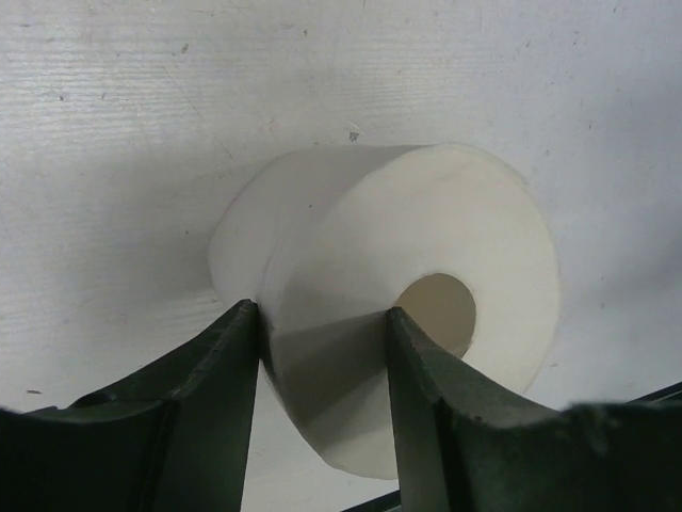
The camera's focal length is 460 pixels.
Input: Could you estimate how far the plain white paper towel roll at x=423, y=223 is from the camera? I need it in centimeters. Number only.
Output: 13.9
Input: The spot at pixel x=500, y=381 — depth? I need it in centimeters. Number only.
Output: 16.7
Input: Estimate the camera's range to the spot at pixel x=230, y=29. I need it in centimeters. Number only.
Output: 19.8
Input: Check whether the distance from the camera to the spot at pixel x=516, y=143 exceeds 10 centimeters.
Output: yes
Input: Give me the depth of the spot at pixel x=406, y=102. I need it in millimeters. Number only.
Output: 238
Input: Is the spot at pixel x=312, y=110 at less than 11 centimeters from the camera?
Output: no
